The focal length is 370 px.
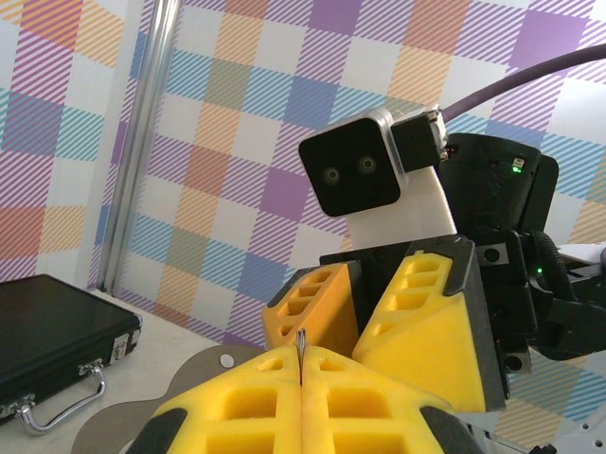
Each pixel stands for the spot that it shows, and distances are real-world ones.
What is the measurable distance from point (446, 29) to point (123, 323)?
2.282 feet

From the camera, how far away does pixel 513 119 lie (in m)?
0.608

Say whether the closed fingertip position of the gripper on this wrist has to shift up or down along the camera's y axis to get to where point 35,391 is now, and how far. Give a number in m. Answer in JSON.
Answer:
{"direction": "down", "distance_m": 0.144}

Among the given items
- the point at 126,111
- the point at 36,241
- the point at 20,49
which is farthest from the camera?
the point at 126,111

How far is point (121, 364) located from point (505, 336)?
54.2 centimetres

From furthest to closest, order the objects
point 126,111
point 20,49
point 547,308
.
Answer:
point 126,111
point 20,49
point 547,308

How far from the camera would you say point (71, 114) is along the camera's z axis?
0.633 meters

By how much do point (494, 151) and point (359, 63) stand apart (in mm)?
521

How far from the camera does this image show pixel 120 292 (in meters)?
0.834

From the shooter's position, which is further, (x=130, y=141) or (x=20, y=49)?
(x=130, y=141)

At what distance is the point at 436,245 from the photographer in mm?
148

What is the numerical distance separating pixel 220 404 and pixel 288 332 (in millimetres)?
55

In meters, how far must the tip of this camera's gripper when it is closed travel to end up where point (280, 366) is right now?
0.012

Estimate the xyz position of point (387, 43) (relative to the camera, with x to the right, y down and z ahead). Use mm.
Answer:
(158, -326, 650)

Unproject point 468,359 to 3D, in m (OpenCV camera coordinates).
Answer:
(0.046, 0.036, 0.100)

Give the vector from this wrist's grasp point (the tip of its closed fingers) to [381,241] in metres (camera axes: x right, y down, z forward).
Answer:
(0.040, -0.029, 0.089)

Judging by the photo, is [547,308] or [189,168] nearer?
[547,308]

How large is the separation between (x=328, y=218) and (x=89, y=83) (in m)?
0.489

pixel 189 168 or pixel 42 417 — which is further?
pixel 189 168

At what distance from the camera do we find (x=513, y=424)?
0.633m

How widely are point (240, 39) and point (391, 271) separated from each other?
2.270ft

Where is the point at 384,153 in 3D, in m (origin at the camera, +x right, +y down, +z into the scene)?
(0.038, -0.033, 0.163)

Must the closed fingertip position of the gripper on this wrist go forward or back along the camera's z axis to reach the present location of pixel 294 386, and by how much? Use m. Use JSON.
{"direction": "back", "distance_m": 0.021}

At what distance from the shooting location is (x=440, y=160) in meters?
0.161

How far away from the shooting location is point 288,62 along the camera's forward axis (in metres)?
0.700

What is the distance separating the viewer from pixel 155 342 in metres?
0.625

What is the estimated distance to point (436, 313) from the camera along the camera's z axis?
10.0 centimetres
